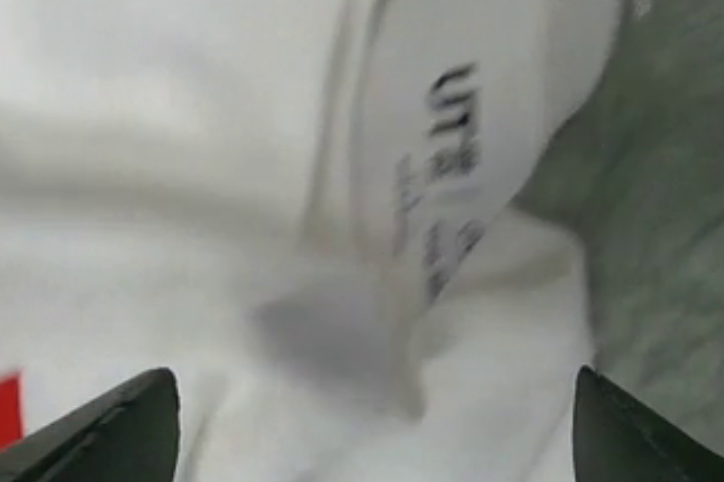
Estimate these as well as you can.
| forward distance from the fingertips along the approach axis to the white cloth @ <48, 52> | 8 cm. |
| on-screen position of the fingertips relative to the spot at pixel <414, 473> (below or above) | Above. |
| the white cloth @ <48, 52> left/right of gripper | Left. |
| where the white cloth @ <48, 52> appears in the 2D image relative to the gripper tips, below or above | Above. |
